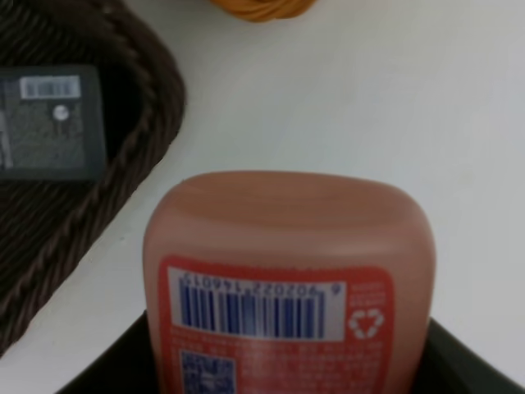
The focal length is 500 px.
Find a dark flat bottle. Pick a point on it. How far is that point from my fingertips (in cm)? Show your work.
Where the fingertips would meet: pixel (280, 321), depth ≈ 12.4 cm
Dark flat bottle: pixel (50, 124), depth ≈ 25.6 cm
Ahead = object depth − fingertip depth = 25.6 − 12.4 = 13.2 cm
Right of the fingertips ≈ -11.4 cm
Down from the fingertips ≈ -6.9 cm
Straight-line distance = √(ahead² + right² + down²) = √(13.2² + (-11.4)² + (-6.9)²) = 18.8 cm
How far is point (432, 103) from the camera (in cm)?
28.5
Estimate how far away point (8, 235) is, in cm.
32.3
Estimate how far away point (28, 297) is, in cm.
22.3
